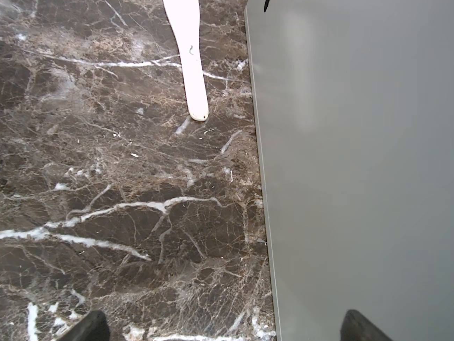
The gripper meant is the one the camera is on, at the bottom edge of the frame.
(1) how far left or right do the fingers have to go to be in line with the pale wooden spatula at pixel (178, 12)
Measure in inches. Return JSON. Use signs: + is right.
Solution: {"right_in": -2.2}
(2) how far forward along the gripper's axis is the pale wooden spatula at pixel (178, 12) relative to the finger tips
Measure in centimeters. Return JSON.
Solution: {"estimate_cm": 32.2}
